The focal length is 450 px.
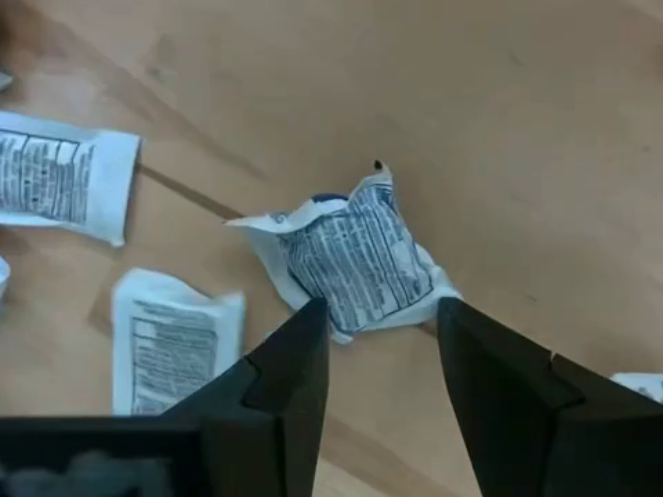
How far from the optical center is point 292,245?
0.11 meters

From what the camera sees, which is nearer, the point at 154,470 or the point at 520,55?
the point at 154,470

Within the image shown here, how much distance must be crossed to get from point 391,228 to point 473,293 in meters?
0.03

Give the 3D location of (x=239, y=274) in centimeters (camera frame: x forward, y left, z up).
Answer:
(11.9, 2.4, -0.7)

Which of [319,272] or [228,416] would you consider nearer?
[228,416]

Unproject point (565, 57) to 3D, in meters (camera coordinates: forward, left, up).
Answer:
(0.104, -0.056, 0.046)

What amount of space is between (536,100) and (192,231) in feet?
0.30

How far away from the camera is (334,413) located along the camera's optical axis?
0.12 meters

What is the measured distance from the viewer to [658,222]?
0.354ft

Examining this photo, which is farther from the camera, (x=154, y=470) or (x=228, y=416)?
(x=228, y=416)

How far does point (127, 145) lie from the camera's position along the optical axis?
4.52 inches

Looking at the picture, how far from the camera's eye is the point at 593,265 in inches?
4.36

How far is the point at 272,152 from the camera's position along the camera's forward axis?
11.4 cm

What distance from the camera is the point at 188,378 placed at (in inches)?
4.70

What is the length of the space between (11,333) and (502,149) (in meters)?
0.14

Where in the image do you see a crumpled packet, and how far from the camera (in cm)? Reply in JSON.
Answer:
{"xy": [354, 269], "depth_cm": 10.7}

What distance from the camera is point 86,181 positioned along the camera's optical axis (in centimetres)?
11.6

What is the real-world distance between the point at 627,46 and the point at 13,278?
166 millimetres
